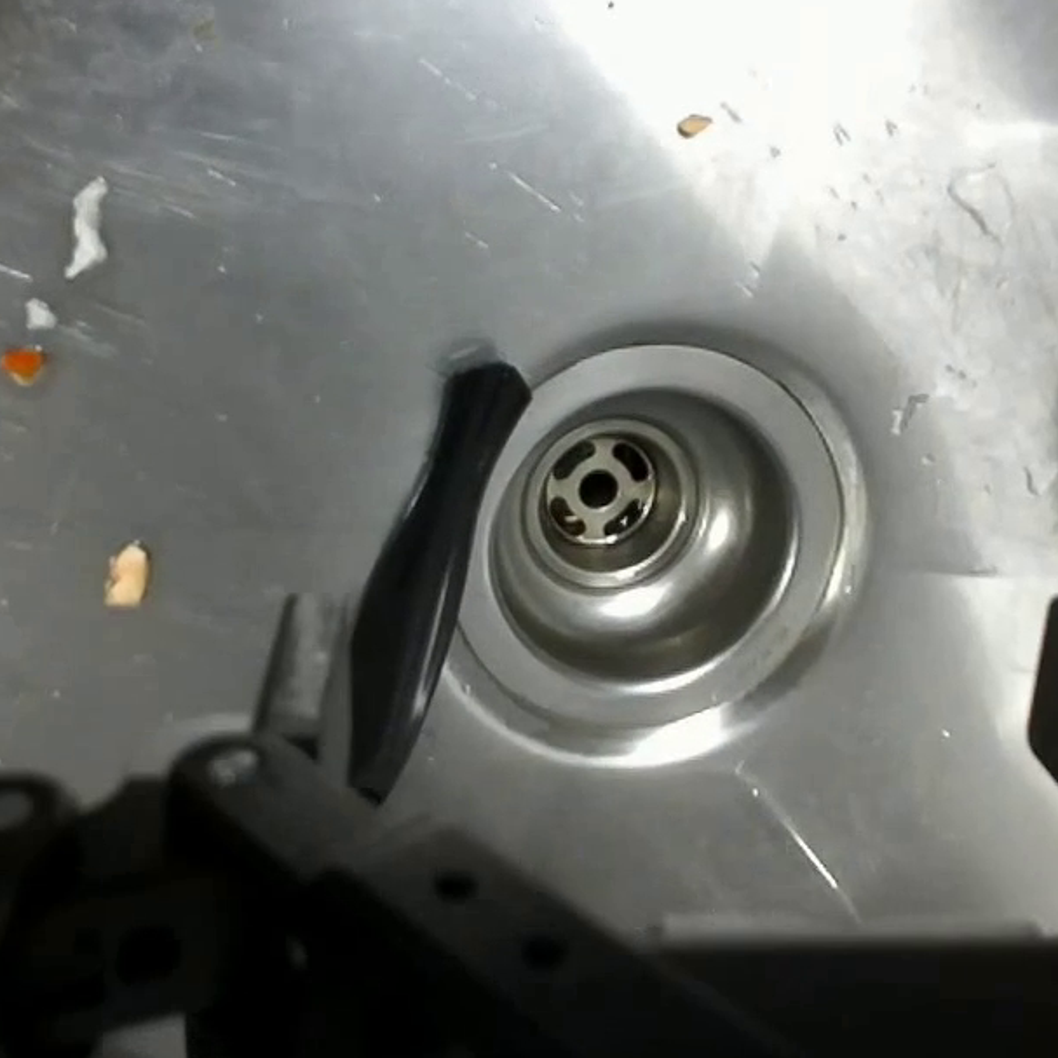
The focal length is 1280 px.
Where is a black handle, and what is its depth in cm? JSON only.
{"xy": [410, 602], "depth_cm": 34.2}
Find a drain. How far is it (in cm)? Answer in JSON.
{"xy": [666, 544], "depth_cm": 36.6}
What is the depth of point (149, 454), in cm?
31.8
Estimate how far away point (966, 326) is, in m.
0.347
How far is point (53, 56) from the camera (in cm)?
28.7
